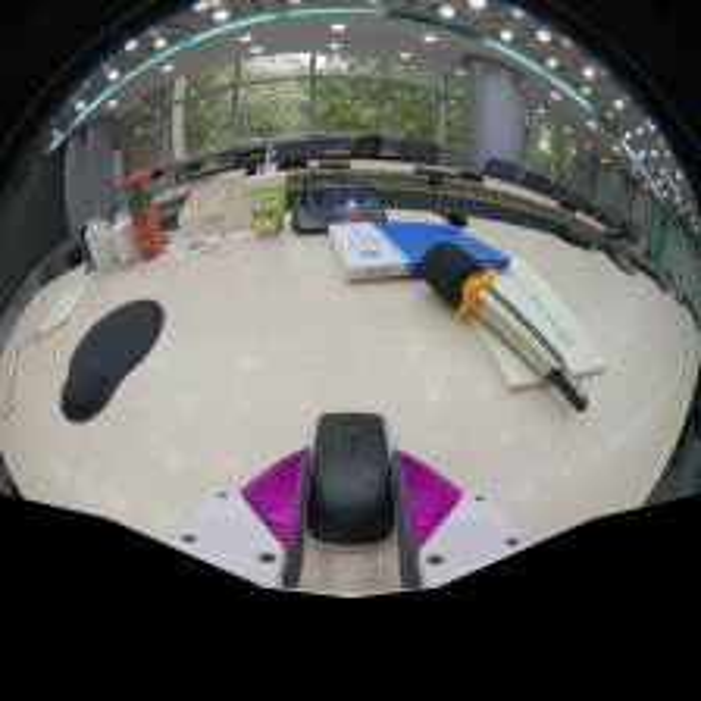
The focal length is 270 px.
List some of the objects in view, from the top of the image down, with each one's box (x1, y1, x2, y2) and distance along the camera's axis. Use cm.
1. black office chair: [350, 135, 382, 160]; 221.5 cm
2. black office chair: [397, 138, 438, 166]; 240.1 cm
3. black office chair: [316, 138, 350, 160]; 359.9 cm
4. black office chair: [219, 147, 247, 166]; 310.5 cm
5. black office chair: [482, 160, 519, 185]; 243.4 cm
6. black office chair: [519, 172, 557, 197]; 257.9 cm
7. green and white carton: [241, 172, 288, 238]; 43.5 cm
8. white cardboard box: [178, 172, 250, 238]; 55.9 cm
9. blue and white book: [329, 222, 510, 282]; 40.9 cm
10. microphone with foam cover: [422, 241, 588, 413]; 30.0 cm
11. pale green notebook: [473, 257, 607, 388]; 38.1 cm

